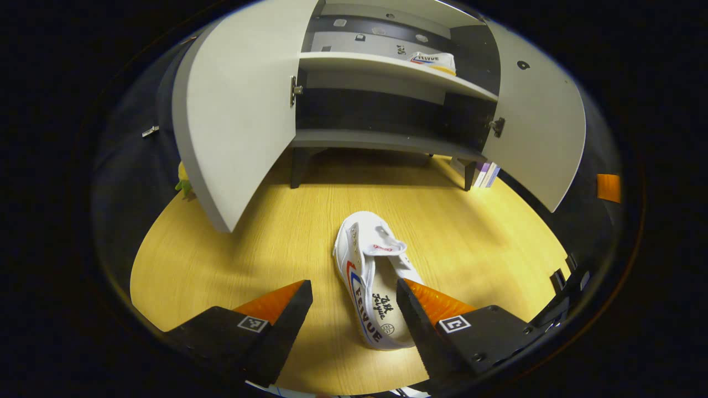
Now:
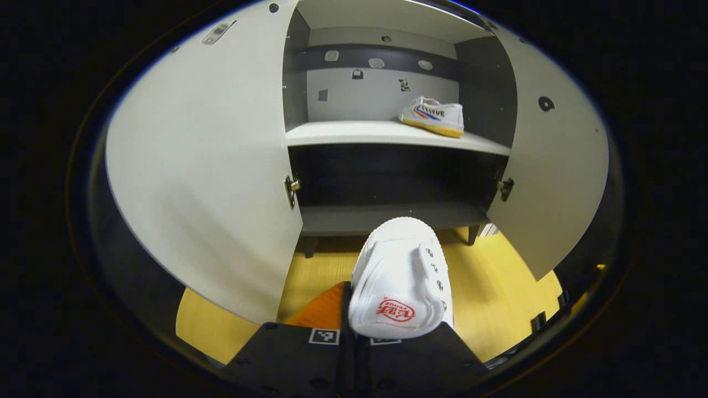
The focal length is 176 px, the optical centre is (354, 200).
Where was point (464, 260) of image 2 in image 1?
[464, 202]
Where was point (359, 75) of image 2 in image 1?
[362, 38]
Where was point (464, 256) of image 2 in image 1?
[464, 199]
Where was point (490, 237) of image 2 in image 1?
[484, 189]
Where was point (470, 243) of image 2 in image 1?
[466, 189]
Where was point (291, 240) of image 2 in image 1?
[284, 132]
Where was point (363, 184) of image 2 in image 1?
[357, 123]
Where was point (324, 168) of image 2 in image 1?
[317, 112]
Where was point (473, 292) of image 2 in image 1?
[482, 233]
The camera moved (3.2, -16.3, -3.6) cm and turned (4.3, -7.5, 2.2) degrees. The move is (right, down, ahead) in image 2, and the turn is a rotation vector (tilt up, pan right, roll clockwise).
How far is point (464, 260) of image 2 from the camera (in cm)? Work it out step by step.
Match in image 1: (464, 202)
Lens distortion: too large to triangulate
Depth by eye ≈ 38.5 cm
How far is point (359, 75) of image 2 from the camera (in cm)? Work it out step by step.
Match in image 1: (362, 38)
Lens distortion: too large to triangulate
Depth by eye ≈ 39.8 cm
